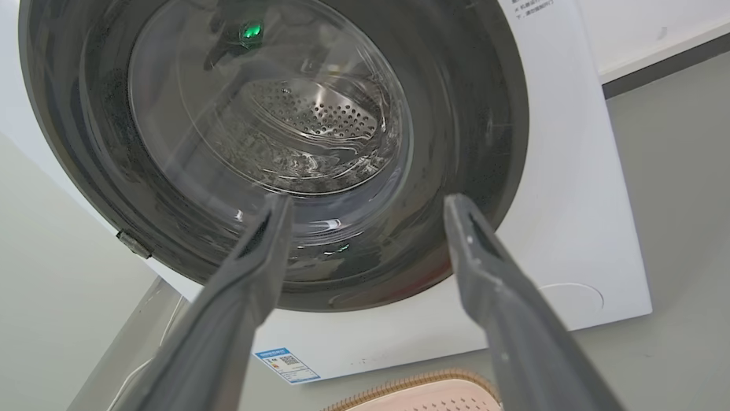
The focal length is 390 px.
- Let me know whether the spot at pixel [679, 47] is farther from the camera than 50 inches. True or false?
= false
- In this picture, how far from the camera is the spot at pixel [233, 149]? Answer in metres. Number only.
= 0.485
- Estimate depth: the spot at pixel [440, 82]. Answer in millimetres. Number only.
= 328
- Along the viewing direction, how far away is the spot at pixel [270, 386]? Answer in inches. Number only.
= 33.9
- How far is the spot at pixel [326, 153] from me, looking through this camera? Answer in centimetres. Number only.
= 47.5
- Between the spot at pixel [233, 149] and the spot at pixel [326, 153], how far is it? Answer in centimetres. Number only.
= 11.9
